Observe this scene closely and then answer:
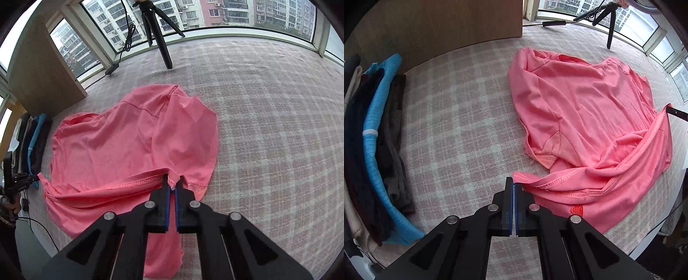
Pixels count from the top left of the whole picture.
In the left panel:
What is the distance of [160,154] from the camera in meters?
0.194

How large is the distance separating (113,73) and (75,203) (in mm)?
389

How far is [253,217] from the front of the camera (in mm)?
131

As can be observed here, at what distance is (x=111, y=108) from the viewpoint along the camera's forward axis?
27.2 centimetres

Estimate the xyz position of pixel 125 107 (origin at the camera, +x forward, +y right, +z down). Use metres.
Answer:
(0.243, -0.093, -0.070)

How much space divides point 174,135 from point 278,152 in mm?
163

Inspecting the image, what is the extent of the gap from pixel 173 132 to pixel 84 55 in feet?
1.671

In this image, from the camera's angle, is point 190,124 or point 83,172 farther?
point 83,172

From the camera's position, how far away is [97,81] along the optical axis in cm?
38.4

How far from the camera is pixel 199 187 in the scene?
0.167 m

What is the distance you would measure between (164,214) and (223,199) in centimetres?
11.5

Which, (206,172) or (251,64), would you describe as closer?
(206,172)

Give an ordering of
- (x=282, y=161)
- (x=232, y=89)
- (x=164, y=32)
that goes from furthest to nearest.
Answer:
1. (x=164, y=32)
2. (x=232, y=89)
3. (x=282, y=161)

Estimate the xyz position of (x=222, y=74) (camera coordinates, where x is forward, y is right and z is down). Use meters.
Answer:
(0.234, 0.104, -0.142)

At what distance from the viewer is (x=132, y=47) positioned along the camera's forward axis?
369 millimetres

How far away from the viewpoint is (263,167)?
15.2 cm

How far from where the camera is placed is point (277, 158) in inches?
5.86

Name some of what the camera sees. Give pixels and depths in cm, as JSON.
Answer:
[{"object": "cloth", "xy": [190, 133], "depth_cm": 18.5}]
